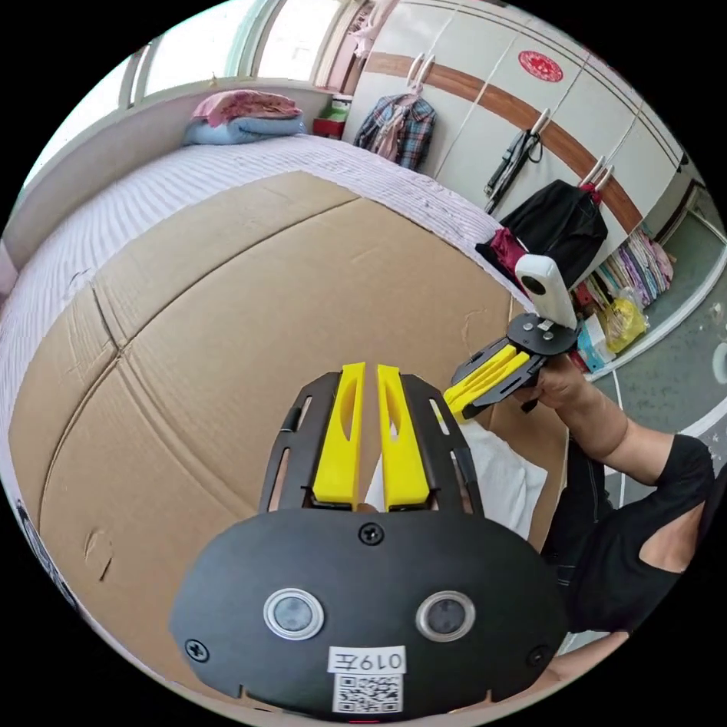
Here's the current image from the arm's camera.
The estimated depth of the surface at [258, 304] from the camera is 38.0 centimetres.
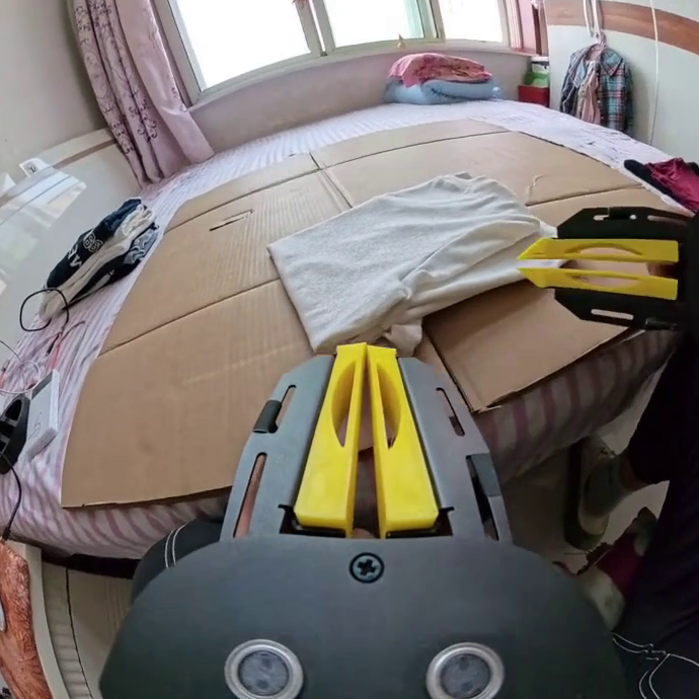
The estimated depth of the surface at [565, 203] from the camera is 52.7 centimetres.
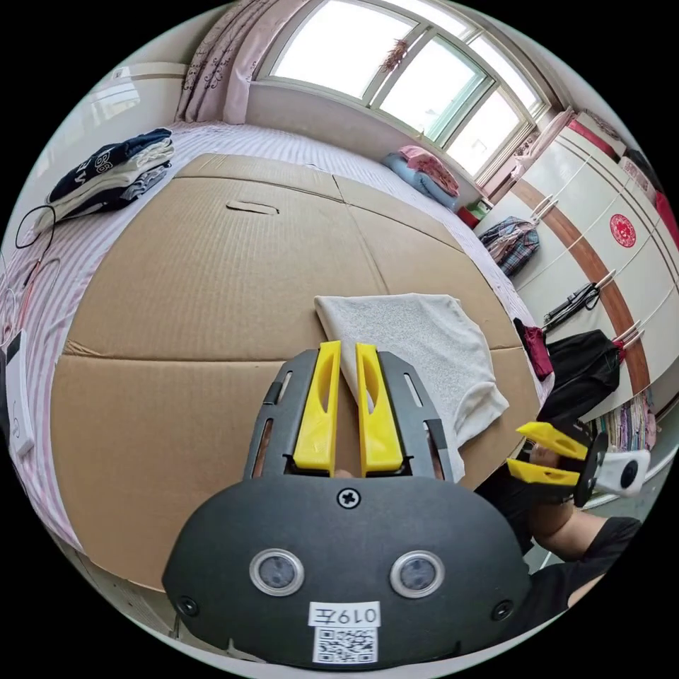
The estimated depth of the surface at [256, 240] from the camera is 41.6 centimetres.
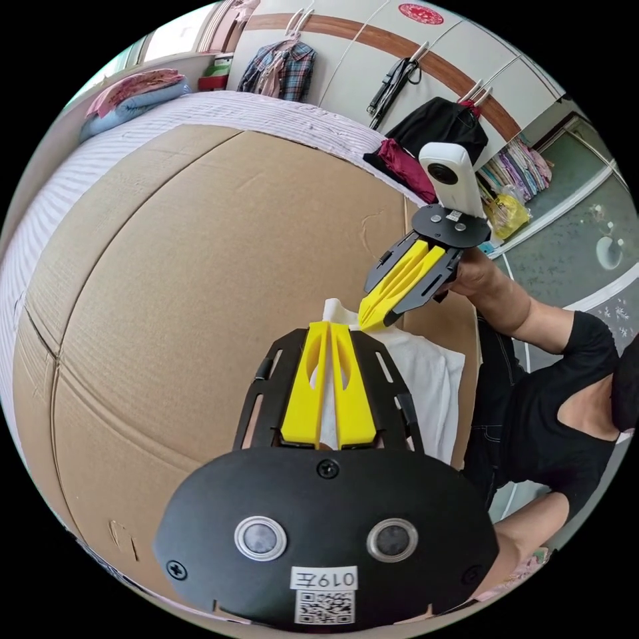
The estimated depth of the surface at [438, 435] from the camera is 30.1 centimetres.
